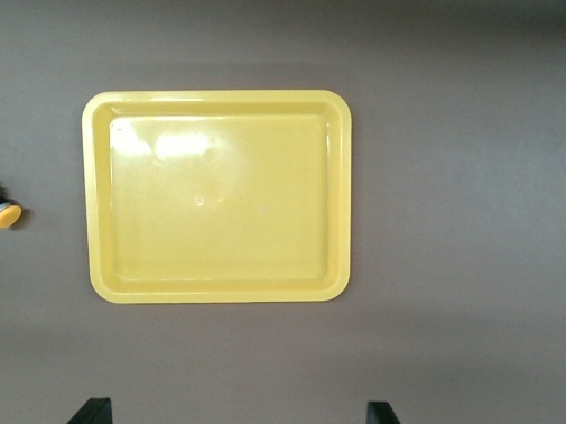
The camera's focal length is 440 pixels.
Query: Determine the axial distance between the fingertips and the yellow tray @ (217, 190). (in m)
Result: 0.423 metres
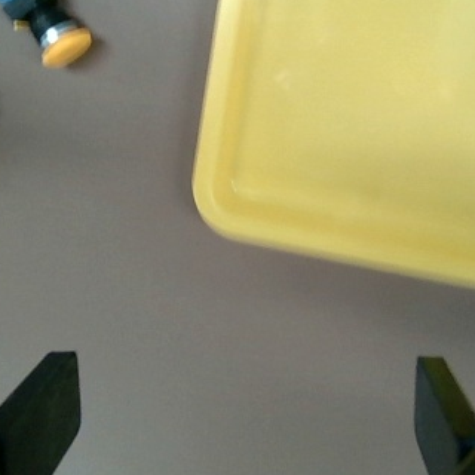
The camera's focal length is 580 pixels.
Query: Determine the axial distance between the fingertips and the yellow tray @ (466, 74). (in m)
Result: 0.261 metres
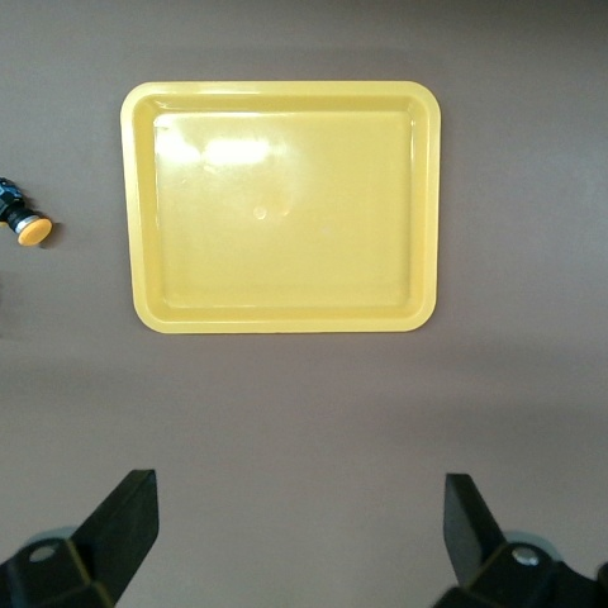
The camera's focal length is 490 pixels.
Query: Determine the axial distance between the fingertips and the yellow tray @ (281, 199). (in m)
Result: 0.405 metres
